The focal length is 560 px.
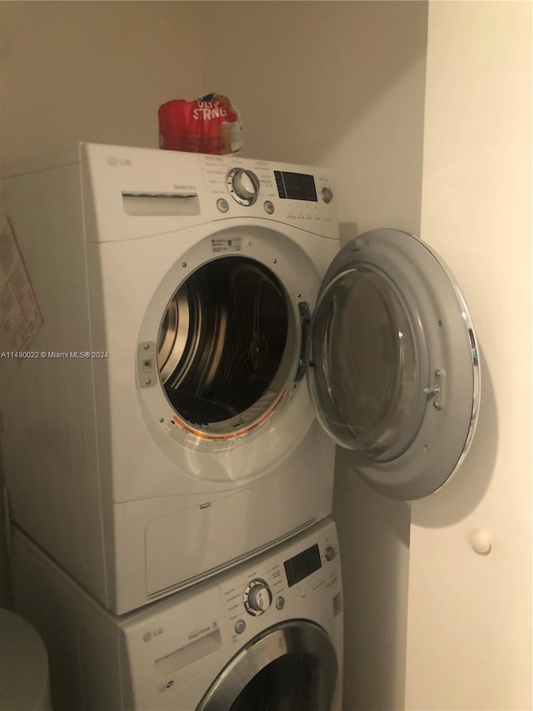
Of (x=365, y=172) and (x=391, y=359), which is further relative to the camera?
(x=365, y=172)

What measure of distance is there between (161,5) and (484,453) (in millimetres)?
1450

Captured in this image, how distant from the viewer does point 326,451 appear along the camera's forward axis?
3.85ft

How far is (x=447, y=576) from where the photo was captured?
86 centimetres

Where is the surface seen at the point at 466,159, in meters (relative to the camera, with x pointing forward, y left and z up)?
(0.76, -0.27, 0.26)

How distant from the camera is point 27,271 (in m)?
0.99

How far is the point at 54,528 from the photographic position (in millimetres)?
1073

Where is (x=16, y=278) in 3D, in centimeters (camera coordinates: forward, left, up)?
(103, 46, 14)

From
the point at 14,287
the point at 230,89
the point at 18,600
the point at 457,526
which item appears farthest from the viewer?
the point at 230,89

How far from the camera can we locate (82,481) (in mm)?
943

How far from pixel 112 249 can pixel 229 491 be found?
47 centimetres

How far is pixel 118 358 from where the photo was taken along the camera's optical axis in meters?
0.84

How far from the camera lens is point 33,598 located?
3.88 ft

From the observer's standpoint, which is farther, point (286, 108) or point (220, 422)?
point (286, 108)

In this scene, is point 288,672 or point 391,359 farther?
point 288,672

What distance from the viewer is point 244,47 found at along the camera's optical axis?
1511 millimetres

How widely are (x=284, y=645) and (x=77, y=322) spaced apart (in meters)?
0.73

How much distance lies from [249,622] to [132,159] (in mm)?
830

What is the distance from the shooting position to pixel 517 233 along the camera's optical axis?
71cm

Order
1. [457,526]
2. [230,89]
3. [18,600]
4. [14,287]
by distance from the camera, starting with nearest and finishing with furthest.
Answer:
[457,526], [14,287], [18,600], [230,89]

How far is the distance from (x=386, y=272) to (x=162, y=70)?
1060 mm

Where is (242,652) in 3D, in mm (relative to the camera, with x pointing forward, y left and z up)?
(1034, 44, -546)

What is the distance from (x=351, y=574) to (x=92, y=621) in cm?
66
